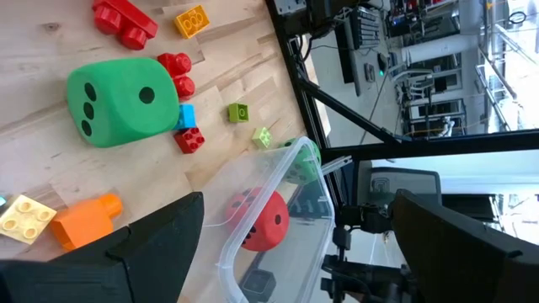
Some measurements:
1. Of the yellow block near (27,217) or the red block near (189,140), which one would someone be wrong to call the one on the left in this photo?
the red block
2. After a left-right flip of the picture, where would the yellow block near (27,217) sit relative to the red block near (189,140): right or left?
right
3. If the blue block near (186,119) and the yellow block near (27,217) were towed in a line straight toward the camera, would the yellow block near (27,217) be in front?
yes
